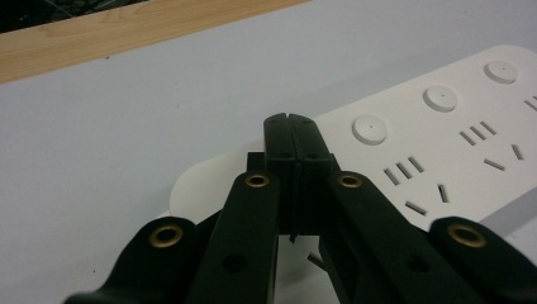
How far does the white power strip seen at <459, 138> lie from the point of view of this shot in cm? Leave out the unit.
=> 12.0
